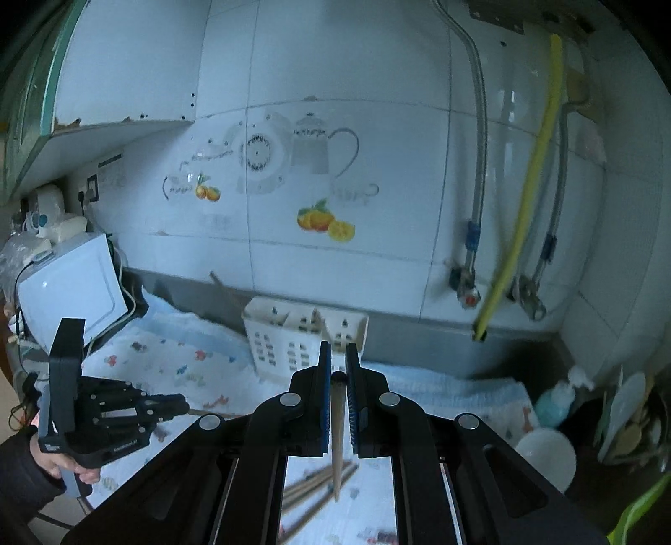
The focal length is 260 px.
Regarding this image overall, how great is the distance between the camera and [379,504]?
0.25 meters

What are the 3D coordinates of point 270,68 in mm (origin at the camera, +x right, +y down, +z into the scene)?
(-107, -362, 308)

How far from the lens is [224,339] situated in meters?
0.52

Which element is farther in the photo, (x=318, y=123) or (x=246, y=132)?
(x=246, y=132)

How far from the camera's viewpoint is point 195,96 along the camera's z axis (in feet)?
1.13

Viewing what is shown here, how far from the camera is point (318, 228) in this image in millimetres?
424

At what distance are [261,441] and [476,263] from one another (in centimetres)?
42.2

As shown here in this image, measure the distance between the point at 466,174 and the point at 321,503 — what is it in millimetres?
510

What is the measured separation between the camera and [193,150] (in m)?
0.40

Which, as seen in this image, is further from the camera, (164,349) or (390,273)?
(164,349)

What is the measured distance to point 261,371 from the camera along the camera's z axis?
0.44m

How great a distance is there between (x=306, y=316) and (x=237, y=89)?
42.5cm

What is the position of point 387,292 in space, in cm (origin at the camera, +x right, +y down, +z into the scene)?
(9.4, 1.3, 44.8)

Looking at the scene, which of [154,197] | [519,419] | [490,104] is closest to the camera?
[490,104]

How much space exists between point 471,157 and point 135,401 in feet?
1.75

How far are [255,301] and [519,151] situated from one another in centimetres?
50.4

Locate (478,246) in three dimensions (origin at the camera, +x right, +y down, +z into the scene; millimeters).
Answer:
(235, -63, 370)

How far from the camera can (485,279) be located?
0.39 m

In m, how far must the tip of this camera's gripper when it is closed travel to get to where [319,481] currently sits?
0.28

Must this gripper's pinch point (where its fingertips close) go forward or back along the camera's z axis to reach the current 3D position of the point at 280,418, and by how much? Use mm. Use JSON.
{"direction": "back", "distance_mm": 62}

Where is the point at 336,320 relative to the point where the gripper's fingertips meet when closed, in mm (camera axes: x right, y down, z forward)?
(2, 23, 290)

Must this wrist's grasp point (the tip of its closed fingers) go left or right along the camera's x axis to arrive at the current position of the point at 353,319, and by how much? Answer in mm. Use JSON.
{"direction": "right", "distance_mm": 30}

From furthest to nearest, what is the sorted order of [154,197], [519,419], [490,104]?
1. [154,197]
2. [519,419]
3. [490,104]

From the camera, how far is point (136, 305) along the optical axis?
61.5cm

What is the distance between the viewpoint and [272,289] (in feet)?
1.65

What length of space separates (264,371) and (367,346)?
0.20 metres

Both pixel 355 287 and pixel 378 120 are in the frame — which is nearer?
pixel 378 120
